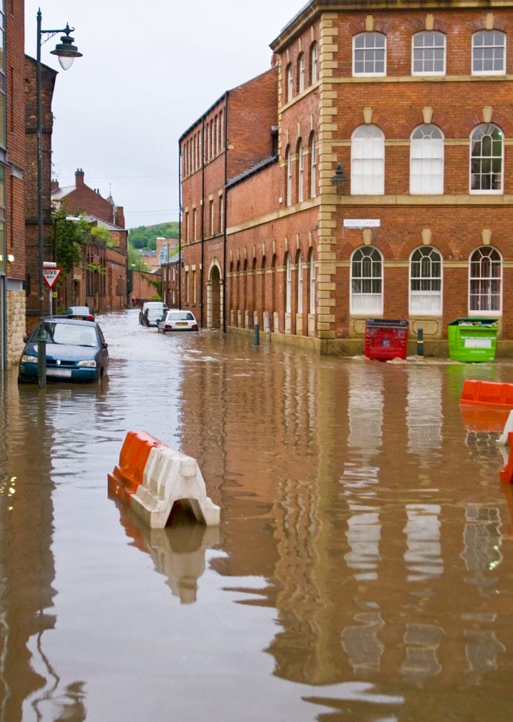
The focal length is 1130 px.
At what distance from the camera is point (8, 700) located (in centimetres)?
509

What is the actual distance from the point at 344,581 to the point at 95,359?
1659cm

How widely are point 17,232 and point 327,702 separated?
23744mm

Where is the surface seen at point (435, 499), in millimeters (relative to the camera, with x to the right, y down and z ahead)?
(1635, 1259, 10329)

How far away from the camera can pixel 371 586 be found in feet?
23.5

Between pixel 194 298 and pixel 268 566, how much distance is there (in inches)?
2611

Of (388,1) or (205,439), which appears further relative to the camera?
(388,1)

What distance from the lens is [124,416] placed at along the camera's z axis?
56.0 feet

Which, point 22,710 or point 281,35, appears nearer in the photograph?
point 22,710

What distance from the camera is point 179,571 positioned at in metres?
7.57

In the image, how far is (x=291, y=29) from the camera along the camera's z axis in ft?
132

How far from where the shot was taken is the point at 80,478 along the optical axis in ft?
37.1

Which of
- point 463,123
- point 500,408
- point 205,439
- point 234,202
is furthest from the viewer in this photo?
point 234,202

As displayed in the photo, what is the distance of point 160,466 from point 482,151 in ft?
92.5

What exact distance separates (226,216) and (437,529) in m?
51.5

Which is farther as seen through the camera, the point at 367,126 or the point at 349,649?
the point at 367,126

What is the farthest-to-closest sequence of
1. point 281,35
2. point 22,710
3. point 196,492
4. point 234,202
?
1. point 234,202
2. point 281,35
3. point 196,492
4. point 22,710

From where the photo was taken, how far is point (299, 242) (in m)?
40.5

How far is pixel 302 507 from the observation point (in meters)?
9.92

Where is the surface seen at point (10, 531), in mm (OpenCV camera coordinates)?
(-1907, 1324, 8795)

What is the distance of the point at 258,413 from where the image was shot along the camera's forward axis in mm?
17966

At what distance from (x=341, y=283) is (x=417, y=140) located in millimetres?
5037

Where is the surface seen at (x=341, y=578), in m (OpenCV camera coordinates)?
(0.56, 1.41, 7.38)
